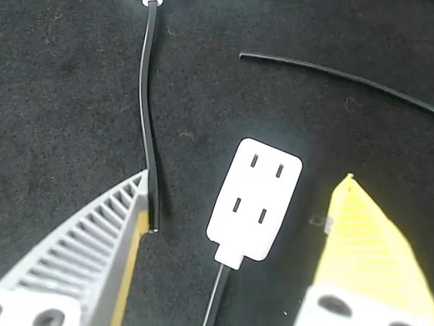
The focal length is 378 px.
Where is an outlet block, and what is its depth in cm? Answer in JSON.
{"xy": [256, 202], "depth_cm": 16.3}
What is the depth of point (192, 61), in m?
0.208
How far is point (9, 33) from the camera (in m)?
0.222
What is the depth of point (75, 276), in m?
0.084
